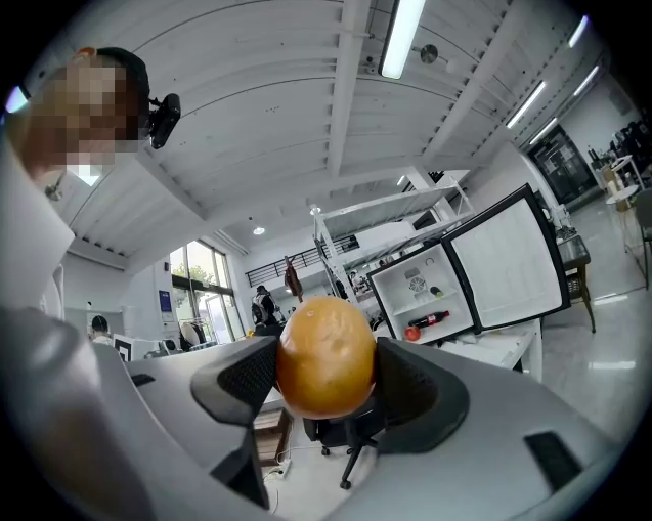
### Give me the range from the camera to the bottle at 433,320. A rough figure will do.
about 716 mm

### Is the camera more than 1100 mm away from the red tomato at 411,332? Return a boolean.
false

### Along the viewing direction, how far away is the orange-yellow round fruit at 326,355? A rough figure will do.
about 88 mm

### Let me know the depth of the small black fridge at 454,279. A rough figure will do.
about 578 mm

